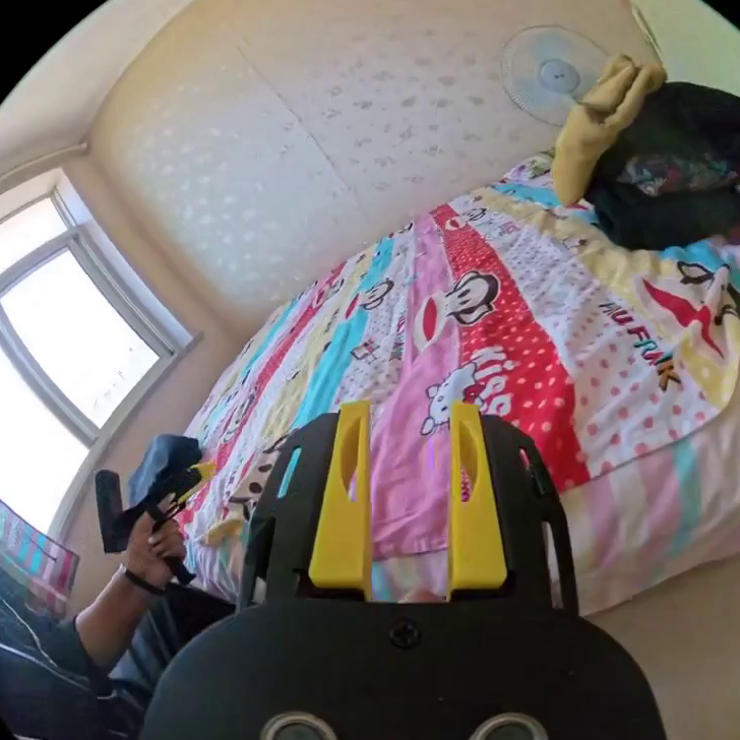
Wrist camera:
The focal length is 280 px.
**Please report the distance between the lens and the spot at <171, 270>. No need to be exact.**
Approx. 176 cm.

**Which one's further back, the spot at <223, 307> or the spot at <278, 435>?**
The spot at <223, 307>.

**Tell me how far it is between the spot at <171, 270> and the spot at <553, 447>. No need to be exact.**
Approx. 237 cm.

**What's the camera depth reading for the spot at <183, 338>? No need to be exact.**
Approx. 177 cm.

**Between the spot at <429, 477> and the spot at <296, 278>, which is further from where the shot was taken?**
The spot at <296, 278>.

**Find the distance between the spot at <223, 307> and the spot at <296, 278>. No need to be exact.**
Approx. 64 cm.

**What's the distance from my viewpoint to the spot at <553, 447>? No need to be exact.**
Approx. 17 cm.

